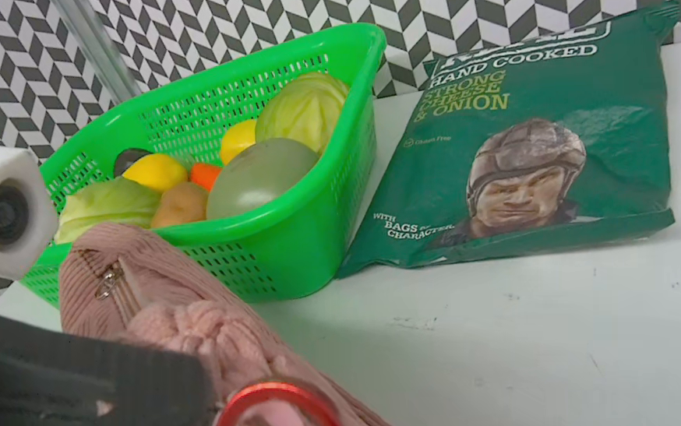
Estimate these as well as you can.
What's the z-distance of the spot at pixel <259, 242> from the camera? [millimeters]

314

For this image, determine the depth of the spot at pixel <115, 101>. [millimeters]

723

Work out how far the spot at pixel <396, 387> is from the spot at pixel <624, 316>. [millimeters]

112

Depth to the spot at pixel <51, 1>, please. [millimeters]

645

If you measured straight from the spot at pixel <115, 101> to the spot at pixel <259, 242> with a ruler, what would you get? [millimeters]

523

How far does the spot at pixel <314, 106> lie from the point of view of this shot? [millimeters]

399

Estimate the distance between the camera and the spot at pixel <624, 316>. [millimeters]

278

